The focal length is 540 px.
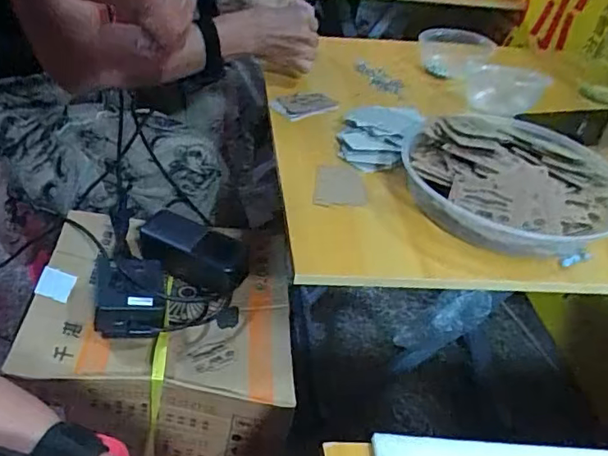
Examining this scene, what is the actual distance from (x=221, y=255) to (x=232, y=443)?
0.738 ft

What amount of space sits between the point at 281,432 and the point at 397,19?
1904 millimetres

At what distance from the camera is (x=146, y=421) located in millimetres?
568

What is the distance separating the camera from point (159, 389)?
1.771 feet

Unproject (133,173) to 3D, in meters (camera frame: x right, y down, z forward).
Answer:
(-0.290, -0.091, 0.881)

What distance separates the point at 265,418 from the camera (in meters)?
0.56

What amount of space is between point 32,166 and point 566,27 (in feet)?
3.84

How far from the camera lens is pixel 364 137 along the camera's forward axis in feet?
2.48

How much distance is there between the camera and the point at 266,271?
70.6cm

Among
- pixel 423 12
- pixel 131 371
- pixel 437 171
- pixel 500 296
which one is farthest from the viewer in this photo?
pixel 423 12

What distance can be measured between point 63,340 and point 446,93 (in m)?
0.75

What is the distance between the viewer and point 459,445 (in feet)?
1.37

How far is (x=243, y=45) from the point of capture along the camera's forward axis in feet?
2.95

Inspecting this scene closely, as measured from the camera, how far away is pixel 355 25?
231.7 cm

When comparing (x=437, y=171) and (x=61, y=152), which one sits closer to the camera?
(x=437, y=171)

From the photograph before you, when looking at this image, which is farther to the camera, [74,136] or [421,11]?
[421,11]

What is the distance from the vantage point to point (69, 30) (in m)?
0.68

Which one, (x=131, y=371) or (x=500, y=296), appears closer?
(x=131, y=371)

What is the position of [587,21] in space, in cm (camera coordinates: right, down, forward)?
(57.1, -41.8, 123.9)

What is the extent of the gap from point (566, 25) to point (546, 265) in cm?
93.3

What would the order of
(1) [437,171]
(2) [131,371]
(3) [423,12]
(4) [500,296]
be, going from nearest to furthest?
(2) [131,371] < (1) [437,171] < (4) [500,296] < (3) [423,12]

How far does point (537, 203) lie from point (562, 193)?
4.8 centimetres

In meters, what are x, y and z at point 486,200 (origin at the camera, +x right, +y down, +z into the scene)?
(0.182, -0.025, 0.586)
